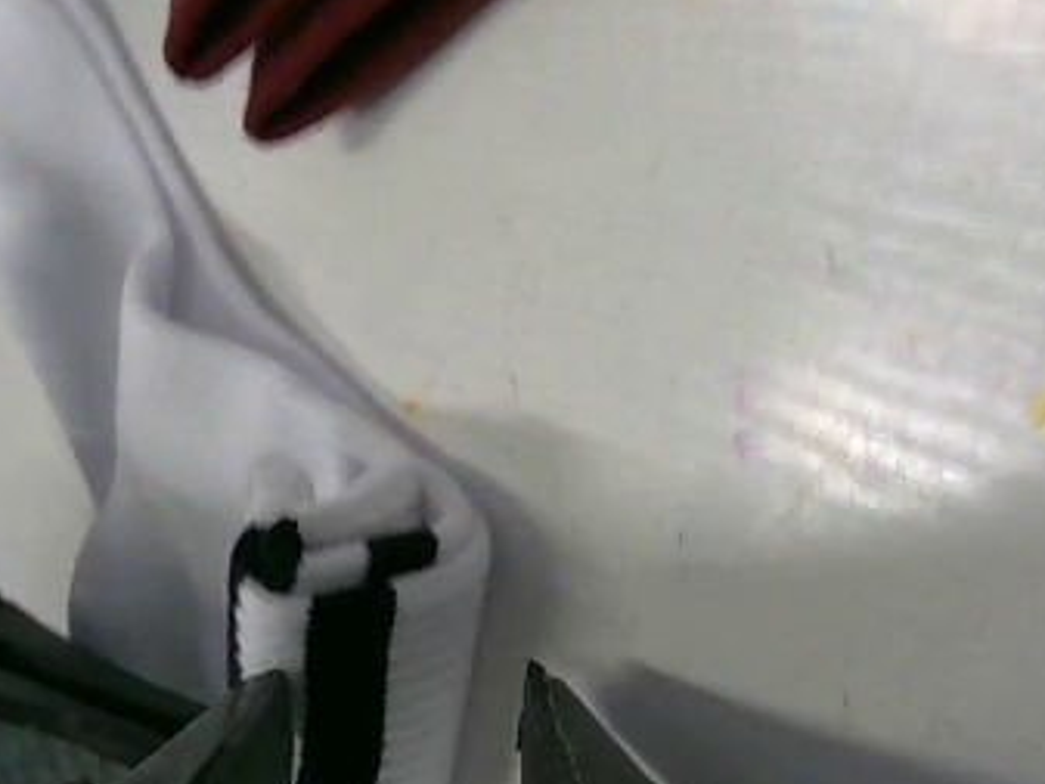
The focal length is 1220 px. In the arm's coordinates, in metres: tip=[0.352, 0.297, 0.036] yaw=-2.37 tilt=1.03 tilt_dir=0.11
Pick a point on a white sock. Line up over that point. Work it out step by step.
White sock: at (246, 478)
Where the gripper would land: (431, 693)
Offset right in the image ≈ -0.057 m
Offset up in the image ≈ 0.014 m
Image right, in the arm's axes = (cos(yaw), sin(yaw)) = (cos(-2.37), sin(-2.37)) = (-0.717, -0.697)
Image up, in the arm's axes = (-sin(yaw), cos(yaw)) = (0.697, -0.717)
Move = offset right × image right + offset up × image up = -0.057 × (-0.717, -0.697) + 0.014 × (0.697, -0.717) = (0.051, 0.030) m
Goal = tip + move = (0.352, 0.297) + (0.051, 0.030) = (0.403, 0.327) m
Length of the move = √(0.051² + 0.030²) = 0.059 m
Already lined up (within 0.02 m)? 0.059 ≥ 0.02, so no
